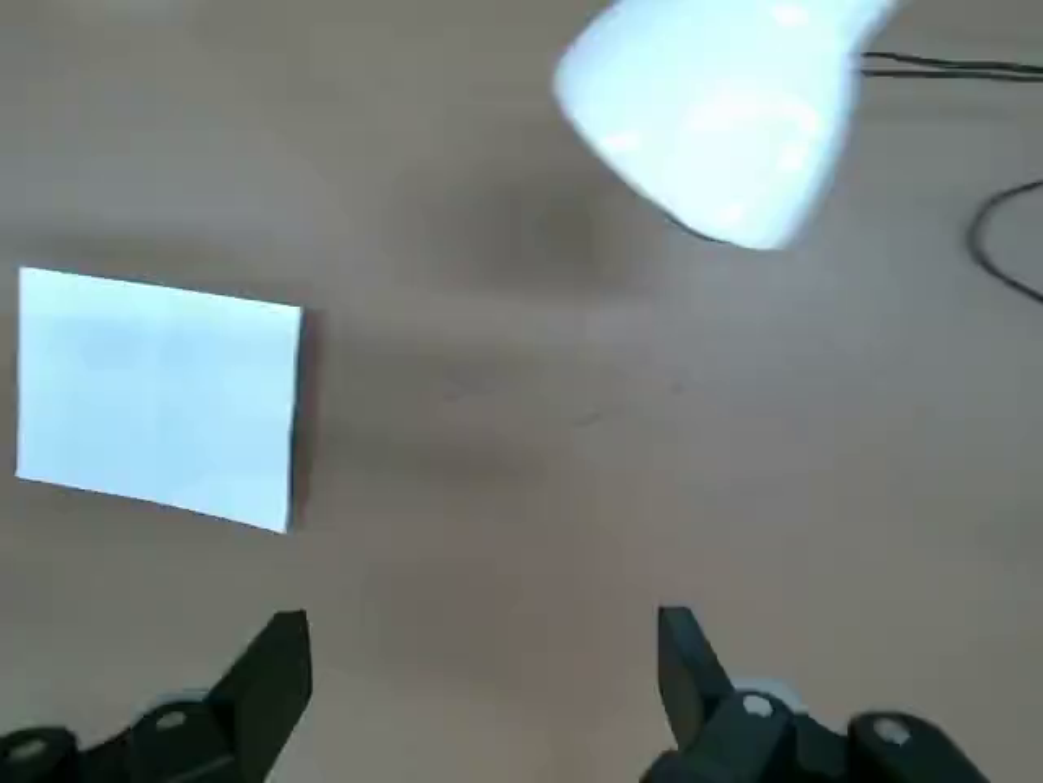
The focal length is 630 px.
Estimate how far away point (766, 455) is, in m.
0.53
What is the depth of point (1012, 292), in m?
0.49
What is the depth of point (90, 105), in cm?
57.6
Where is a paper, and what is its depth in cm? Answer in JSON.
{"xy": [157, 390], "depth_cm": 60.0}
